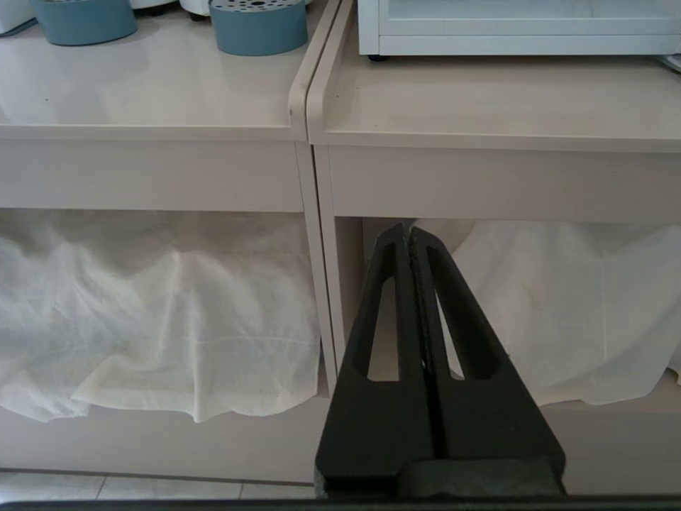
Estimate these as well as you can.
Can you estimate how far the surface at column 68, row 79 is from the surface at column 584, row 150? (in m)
It comes to 0.556 m.
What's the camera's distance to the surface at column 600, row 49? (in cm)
It's about 49.9 cm away.
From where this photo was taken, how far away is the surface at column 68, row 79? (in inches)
About 21.3 in from the camera.
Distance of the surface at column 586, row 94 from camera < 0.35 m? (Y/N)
N
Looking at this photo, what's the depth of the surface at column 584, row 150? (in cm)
About 41.1 cm from the camera.
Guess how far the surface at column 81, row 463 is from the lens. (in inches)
It's roughly 41.1 in from the lens.
